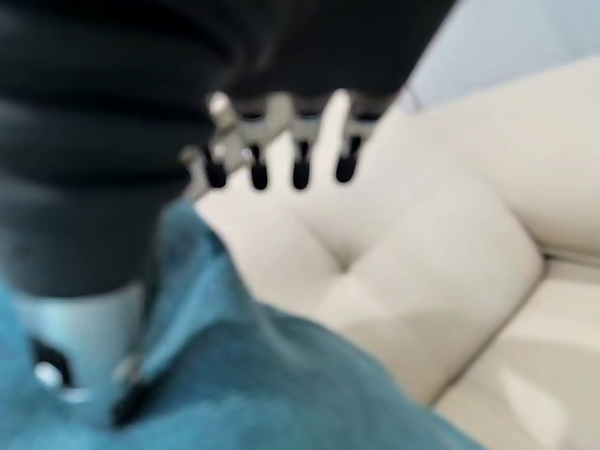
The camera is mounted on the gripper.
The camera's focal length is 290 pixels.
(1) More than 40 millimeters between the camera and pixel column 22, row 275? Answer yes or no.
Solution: yes
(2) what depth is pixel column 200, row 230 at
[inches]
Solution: 3.9 inches
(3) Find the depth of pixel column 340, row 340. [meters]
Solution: 0.114 meters
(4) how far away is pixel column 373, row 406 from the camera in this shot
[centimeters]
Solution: 9.6 centimeters
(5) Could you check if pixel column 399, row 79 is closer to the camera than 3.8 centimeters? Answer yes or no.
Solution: no
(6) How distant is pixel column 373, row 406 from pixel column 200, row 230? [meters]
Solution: 0.080 meters
